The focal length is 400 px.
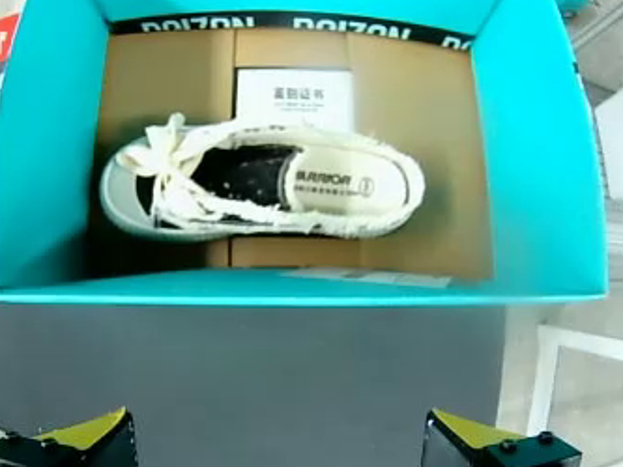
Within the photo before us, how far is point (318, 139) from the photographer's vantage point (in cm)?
29.0

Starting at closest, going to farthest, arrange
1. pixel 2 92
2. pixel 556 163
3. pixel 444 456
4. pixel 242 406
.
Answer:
pixel 444 456 → pixel 2 92 → pixel 556 163 → pixel 242 406

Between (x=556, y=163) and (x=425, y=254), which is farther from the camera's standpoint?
(x=425, y=254)

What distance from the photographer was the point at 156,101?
35.0 centimetres

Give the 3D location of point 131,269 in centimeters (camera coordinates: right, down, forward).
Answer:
(-16.2, 3.0, 33.0)

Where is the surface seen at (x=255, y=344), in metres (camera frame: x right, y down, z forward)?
(-0.049, 0.098, 0.338)

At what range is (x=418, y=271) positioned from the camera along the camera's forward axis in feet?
1.140

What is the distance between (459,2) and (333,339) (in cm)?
34.1

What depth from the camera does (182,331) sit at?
0.333 meters

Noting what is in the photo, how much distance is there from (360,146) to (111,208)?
0.202m

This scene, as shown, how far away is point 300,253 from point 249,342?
0.300 feet

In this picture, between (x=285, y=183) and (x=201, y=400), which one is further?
(x=201, y=400)

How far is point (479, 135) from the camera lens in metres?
0.369

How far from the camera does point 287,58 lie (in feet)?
1.200

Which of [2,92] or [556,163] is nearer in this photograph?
[2,92]

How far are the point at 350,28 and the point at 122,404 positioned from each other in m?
0.431

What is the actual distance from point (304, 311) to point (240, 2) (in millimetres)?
296

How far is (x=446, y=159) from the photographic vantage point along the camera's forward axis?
362 millimetres

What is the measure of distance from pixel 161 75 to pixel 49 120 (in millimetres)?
132

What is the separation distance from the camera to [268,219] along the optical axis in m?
0.238

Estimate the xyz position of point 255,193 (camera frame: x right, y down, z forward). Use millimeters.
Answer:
(-39, -29, 275)

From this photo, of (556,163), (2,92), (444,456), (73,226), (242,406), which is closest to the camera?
(444,456)

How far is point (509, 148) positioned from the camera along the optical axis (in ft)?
1.061
